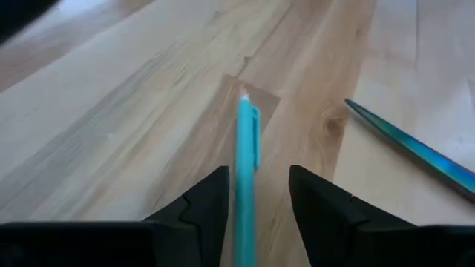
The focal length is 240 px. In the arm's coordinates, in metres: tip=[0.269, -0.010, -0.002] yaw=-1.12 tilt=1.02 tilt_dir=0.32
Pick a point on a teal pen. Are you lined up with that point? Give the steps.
Teal pen: pixel (246, 170)
Going straight down, the gripper lands at: (257, 185)
Error right in the image ~ -0.005 m
Error up in the image ~ 0.006 m
Image right, in the arm's axes = (cos(yaw), sin(yaw)) = (cos(-1.12), sin(-1.12)) = (0.436, -0.900)
Image up, in the arm's axes = (-sin(yaw), cos(yaw)) = (0.900, 0.436)
Move = error right * image right + error up * image up = -0.005 * (0.436, -0.900) + 0.006 * (0.900, 0.436) = (0.003, 0.007) m
Goal = tip + move = (0.269, -0.010) + (0.003, 0.007) = (0.272, -0.003) m
Distance to move = sqrt(0.003**2 + 0.007**2) = 0.008 m
Lined up (within 0.02 m)? 0.008 < 0.02, so yes
